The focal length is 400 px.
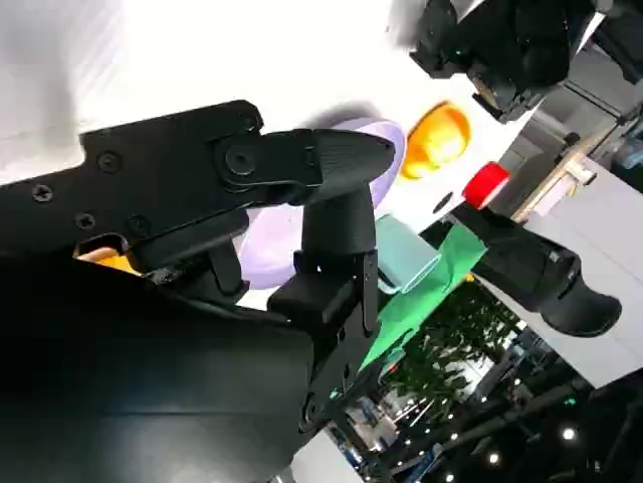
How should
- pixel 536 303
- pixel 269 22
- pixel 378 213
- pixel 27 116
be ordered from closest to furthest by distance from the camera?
pixel 27 116 → pixel 269 22 → pixel 378 213 → pixel 536 303

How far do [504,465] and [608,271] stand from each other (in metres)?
3.073

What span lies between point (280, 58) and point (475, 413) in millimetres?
5034

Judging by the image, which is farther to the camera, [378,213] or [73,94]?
[378,213]

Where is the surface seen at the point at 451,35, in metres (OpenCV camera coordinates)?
(0.089, -0.144, 0.268)

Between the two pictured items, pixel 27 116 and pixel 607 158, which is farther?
pixel 607 158

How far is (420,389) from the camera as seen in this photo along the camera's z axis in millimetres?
4252

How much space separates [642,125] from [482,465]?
3.798 meters

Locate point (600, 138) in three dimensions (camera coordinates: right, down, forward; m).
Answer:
(1.440, -0.553, 2.013)

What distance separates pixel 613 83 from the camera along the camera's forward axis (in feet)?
6.832

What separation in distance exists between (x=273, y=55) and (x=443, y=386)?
4.542 meters

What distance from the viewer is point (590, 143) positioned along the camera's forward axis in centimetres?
199.2

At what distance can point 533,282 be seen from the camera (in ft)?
4.715

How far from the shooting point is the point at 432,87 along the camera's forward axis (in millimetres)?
379

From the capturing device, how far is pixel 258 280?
356 mm

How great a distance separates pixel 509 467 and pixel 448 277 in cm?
424.0

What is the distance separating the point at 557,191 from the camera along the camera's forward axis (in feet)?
6.742

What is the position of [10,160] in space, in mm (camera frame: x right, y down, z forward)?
(-125, -34, 156)

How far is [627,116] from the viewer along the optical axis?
203.6 centimetres

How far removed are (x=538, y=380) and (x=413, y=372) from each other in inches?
55.16

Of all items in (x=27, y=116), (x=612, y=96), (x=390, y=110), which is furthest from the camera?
(x=612, y=96)

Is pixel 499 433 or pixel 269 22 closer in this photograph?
pixel 269 22

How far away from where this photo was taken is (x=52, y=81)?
0.485 feet
